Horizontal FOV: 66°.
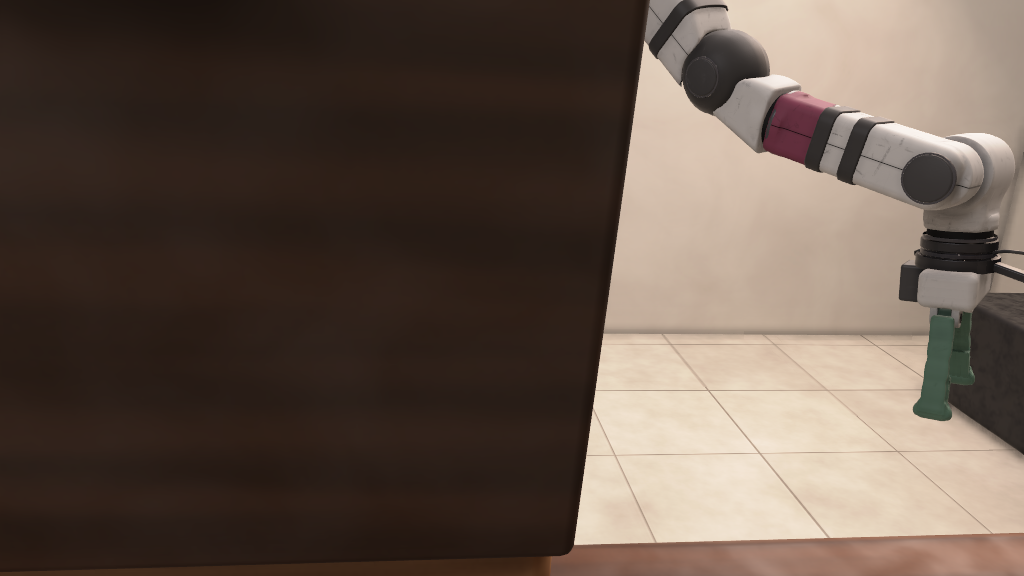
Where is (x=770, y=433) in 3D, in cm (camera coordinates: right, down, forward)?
(70.0, 39.4, 214.2)

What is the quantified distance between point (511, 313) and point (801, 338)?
2.92 metres

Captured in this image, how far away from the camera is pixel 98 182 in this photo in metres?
0.14

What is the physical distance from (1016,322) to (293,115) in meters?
2.45

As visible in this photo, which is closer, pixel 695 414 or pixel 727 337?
pixel 695 414

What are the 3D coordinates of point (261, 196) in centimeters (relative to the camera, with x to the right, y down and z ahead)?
(-4.5, -1.7, 14.3)

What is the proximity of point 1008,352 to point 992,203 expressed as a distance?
5.645 ft

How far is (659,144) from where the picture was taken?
2.64 meters

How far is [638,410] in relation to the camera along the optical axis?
7.344 ft

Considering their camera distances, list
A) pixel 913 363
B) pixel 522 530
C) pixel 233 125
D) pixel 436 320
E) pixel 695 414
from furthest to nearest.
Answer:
1. pixel 913 363
2. pixel 695 414
3. pixel 522 530
4. pixel 436 320
5. pixel 233 125

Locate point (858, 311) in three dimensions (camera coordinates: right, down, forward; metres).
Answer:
(1.273, 0.086, 2.910)

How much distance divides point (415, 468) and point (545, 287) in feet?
0.17

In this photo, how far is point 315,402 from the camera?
0.542ft

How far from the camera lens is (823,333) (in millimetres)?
2921

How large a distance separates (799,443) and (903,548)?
187.9cm

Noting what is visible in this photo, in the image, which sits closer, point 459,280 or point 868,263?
point 459,280

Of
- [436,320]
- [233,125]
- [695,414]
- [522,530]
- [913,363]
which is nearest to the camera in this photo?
[233,125]

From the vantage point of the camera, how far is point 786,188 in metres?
2.73

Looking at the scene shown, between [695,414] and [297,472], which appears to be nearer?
[297,472]

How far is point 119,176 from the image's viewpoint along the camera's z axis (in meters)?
0.14

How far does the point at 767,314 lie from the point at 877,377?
1.470 ft

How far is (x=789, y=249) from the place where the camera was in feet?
9.20

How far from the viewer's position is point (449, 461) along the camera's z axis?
17.6cm
